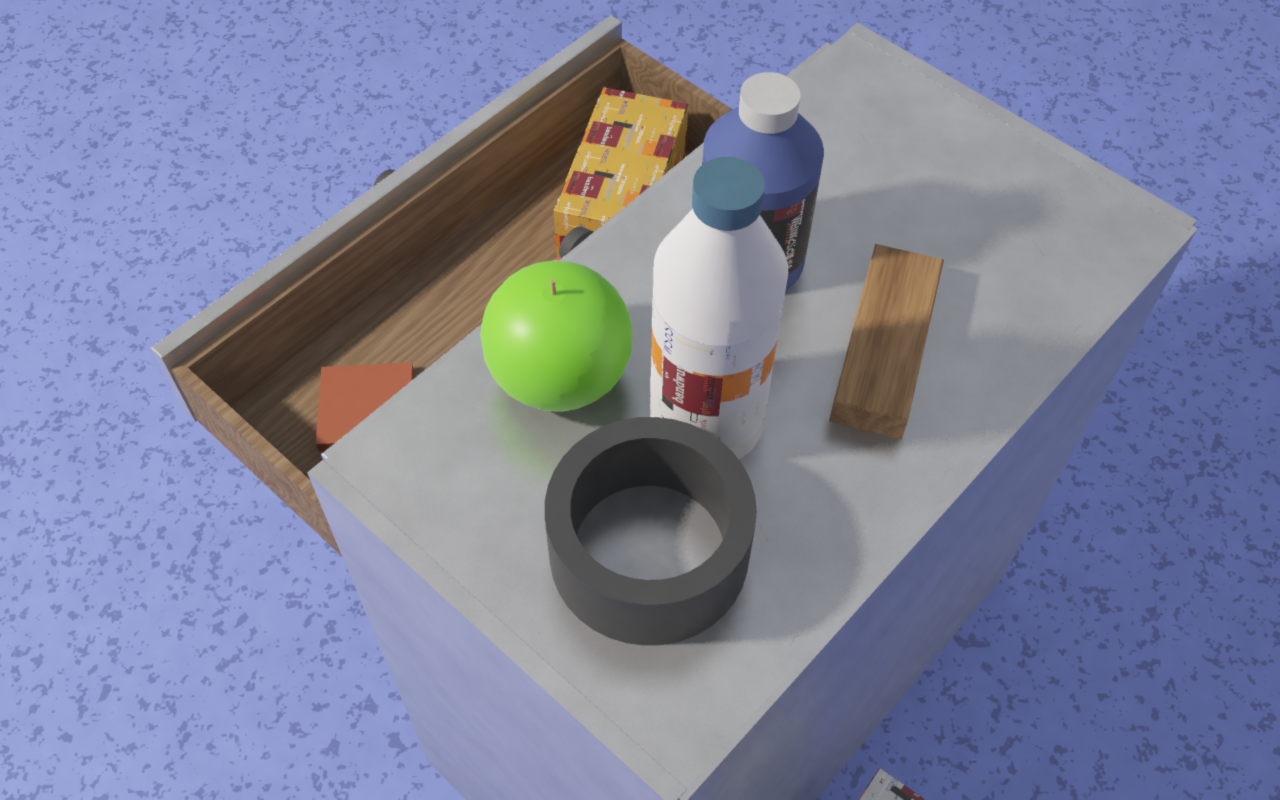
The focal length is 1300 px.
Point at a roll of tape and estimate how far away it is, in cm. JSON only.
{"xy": [658, 465], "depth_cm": 65.7}
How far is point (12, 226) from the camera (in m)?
1.396
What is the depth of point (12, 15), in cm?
157.7
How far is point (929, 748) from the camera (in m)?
1.093
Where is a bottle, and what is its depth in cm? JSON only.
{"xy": [718, 308], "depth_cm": 57.1}
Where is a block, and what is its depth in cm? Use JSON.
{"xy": [887, 342], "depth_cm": 70.1}
